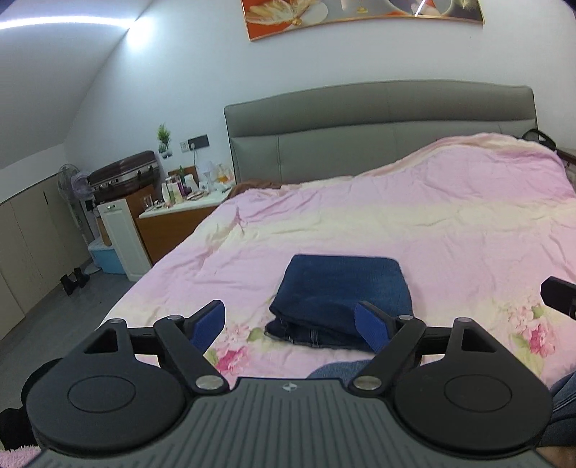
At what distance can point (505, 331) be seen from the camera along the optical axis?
0.36 metres

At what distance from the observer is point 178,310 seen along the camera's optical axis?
605 mm

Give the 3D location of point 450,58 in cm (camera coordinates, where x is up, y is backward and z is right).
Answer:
(106.5, -108.2, 95.3)

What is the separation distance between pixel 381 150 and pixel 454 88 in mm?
599

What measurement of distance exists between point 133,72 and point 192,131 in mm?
846

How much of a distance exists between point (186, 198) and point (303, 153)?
87.1cm

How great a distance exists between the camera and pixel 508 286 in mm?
446

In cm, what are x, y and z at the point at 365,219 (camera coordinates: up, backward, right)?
(6.7, -86.9, 25.7)

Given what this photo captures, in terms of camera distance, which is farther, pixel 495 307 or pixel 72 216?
pixel 72 216

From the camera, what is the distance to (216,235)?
0.95 metres

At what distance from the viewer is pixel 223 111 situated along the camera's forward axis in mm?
1565

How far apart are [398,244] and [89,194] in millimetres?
2581

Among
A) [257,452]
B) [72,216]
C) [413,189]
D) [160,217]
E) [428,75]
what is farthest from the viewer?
[72,216]

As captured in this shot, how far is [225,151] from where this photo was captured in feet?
5.86

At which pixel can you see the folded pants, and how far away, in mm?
(342, 292), 535 mm

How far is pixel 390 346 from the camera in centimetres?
7.7

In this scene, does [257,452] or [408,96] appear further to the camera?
[408,96]

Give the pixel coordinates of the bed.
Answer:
[450,230]

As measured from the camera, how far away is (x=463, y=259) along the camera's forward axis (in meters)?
0.58
